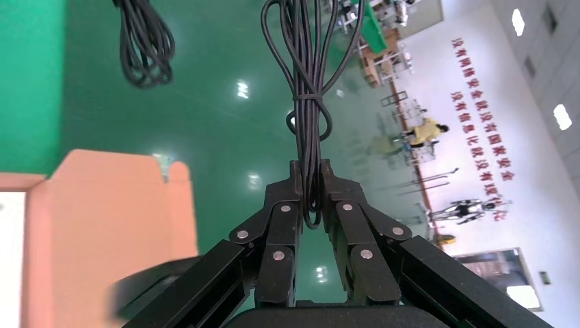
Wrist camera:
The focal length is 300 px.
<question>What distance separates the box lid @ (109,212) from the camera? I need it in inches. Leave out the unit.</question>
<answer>17.3</answer>
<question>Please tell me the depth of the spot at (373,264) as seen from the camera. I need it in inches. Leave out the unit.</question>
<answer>3.3</answer>
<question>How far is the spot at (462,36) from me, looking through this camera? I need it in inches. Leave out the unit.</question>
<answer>211.3</answer>
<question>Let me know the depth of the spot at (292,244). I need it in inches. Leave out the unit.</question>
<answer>3.7</answer>
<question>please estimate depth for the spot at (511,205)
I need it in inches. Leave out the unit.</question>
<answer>192.6</answer>
